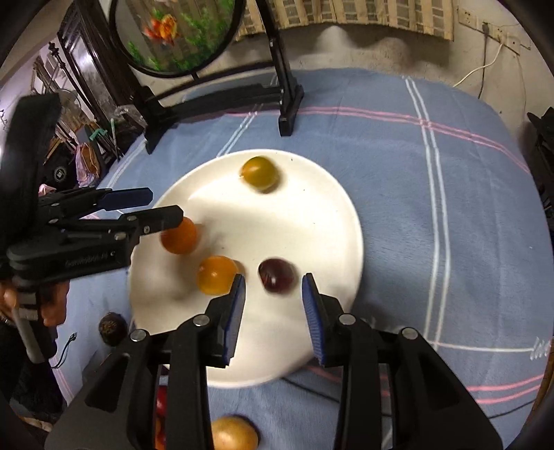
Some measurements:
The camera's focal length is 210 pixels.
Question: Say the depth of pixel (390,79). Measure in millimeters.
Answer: 308 millimeters.

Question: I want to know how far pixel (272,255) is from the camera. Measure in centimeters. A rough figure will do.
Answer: 21 centimeters.

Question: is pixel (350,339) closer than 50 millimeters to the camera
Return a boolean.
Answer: False

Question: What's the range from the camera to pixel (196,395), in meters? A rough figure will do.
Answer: 0.04 meters.

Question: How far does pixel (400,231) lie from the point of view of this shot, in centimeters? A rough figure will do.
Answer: 18 centimeters.

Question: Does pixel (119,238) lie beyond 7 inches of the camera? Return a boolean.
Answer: False

